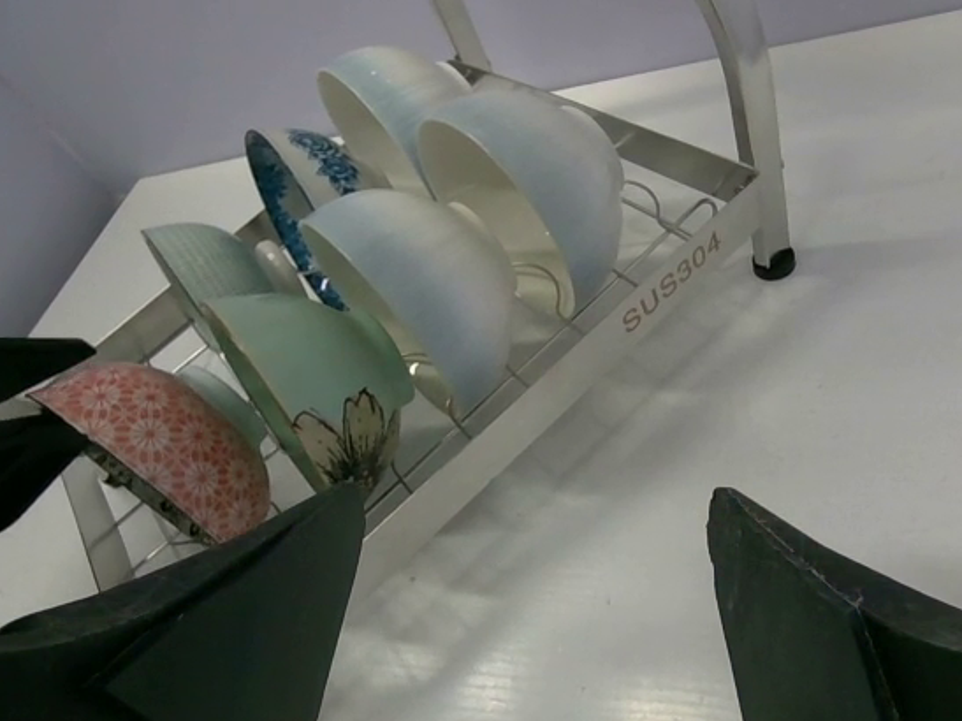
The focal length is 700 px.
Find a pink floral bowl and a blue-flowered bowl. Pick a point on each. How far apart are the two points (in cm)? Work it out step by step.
Pink floral bowl: at (160, 440), depth ~ 27.7 cm
Blue-flowered bowl: at (301, 171), depth ~ 38.2 cm
Gap in the image plane ~ 14.7 cm
Depth gap = 38.2 - 27.7 = 10.5 cm
Distance = sqrt(gap in the image plane**2 + depth gap**2) = sqrt(14.7**2 + 10.5**2) = 18.1 cm
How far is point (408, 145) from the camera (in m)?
0.37
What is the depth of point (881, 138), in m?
0.43
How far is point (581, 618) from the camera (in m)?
0.32
